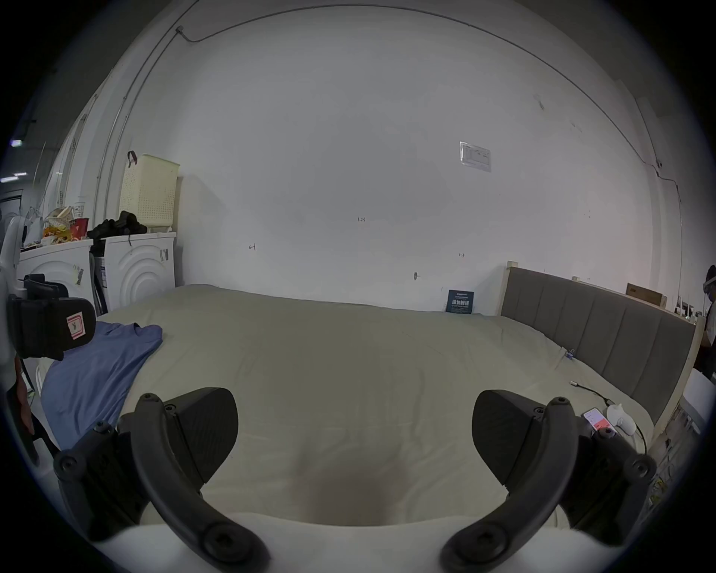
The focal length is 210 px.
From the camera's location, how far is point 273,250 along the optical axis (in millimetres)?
1162

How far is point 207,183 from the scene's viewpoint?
42.48 inches

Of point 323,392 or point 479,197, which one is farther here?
point 479,197

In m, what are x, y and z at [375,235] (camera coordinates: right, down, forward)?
(0.097, -0.280, 1.138)

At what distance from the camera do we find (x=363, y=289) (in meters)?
1.20

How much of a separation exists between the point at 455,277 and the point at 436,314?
0.911 feet

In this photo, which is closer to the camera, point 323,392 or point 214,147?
point 323,392

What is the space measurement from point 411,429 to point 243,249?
4.130 ft

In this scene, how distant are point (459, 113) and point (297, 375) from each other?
162.7 cm

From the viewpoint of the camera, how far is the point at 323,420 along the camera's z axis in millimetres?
347

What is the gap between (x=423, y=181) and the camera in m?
1.07

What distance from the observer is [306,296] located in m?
1.21

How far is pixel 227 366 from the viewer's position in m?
0.45

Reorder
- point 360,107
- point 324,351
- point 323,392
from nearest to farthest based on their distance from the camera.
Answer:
point 323,392 → point 324,351 → point 360,107

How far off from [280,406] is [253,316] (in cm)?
52.5

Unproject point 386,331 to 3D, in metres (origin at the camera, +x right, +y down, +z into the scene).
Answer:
(0.111, 0.172, 0.799)

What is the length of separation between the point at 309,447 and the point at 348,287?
0.95 meters

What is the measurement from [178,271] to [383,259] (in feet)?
4.85

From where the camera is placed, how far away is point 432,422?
1.152 feet

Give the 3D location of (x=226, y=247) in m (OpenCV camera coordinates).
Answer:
(-0.832, -0.253, 1.163)

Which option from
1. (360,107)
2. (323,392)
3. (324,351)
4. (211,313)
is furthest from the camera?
(360,107)

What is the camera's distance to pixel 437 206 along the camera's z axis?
1.09m
